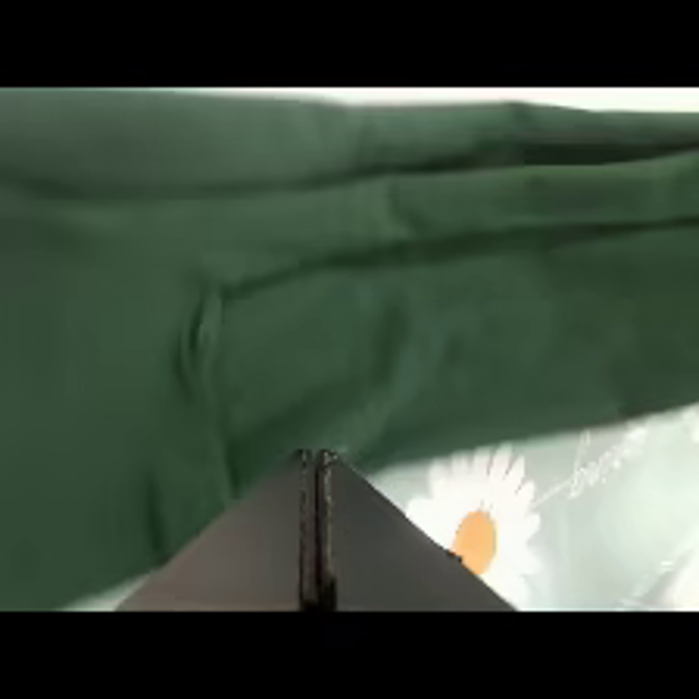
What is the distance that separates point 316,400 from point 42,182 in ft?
0.474

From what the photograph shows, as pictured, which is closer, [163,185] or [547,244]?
[163,185]

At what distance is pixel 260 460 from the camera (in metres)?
0.313

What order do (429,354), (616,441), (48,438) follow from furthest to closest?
(616,441)
(429,354)
(48,438)

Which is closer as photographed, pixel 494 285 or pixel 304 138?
pixel 304 138

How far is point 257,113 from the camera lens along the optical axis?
0.989ft

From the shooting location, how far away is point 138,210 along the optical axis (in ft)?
0.889

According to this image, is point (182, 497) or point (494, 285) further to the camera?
point (494, 285)

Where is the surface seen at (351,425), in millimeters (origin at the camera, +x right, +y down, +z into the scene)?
(11, 29, 343)

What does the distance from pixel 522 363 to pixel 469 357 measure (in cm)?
4.6

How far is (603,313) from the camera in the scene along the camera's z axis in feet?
1.563

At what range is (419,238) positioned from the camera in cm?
37.1

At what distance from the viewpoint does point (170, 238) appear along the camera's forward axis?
28.0 cm

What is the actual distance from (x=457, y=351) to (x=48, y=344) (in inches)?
8.31

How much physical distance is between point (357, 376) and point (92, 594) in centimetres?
14.6

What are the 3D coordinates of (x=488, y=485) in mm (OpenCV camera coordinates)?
(90, 68, 414)

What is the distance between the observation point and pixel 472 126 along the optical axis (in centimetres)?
38.9

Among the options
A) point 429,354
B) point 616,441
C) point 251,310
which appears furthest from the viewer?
point 616,441

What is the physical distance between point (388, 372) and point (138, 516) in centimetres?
13.7

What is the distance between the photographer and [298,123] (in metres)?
0.315

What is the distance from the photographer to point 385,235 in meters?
0.355

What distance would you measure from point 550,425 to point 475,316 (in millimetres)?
98

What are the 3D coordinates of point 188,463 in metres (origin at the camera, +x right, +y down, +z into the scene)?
(-0.053, 0.040, 0.291)
